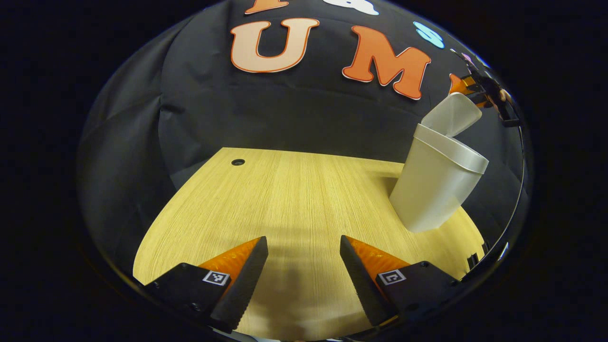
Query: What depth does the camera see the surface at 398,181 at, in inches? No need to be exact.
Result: 16 in.
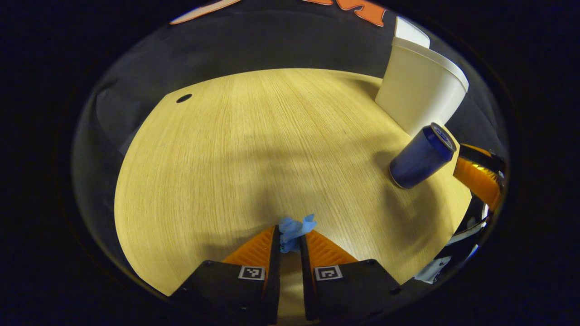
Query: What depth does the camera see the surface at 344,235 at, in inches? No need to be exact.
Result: 6 in.
